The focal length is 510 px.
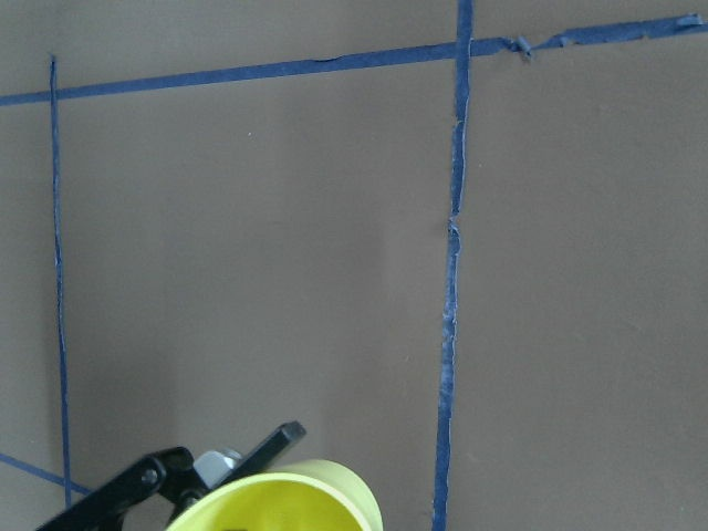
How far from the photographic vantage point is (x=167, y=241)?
444 millimetres

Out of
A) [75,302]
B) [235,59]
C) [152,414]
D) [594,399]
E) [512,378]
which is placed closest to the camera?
[594,399]

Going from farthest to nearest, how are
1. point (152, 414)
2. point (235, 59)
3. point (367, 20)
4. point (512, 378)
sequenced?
point (152, 414) > point (235, 59) > point (367, 20) > point (512, 378)

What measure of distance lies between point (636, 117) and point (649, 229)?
6.3 cm

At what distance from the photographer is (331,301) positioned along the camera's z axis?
0.378 m

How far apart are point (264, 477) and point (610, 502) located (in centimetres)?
23.2

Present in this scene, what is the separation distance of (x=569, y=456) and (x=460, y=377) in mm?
79

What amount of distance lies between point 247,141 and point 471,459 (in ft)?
0.933

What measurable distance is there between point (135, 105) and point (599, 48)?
0.366m

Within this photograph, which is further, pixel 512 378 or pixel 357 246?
pixel 357 246

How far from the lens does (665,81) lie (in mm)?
276

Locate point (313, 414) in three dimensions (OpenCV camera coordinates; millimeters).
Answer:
(-32, 116, 393)

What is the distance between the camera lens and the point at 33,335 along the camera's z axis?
1.771 ft

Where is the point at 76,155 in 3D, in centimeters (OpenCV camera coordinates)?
(-26.5, -10.3, 48.6)

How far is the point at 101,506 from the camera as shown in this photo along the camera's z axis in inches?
7.79

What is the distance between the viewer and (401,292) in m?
0.354

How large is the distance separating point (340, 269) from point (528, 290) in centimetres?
13.1

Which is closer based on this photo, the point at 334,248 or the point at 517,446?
the point at 517,446

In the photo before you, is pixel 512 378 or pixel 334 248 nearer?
pixel 512 378

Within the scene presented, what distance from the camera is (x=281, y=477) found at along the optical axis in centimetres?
18.7

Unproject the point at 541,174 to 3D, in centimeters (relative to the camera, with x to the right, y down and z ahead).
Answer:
(11.2, -5.4, 30.8)

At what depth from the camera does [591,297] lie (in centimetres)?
30.1

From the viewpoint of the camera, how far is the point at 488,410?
33.4 centimetres
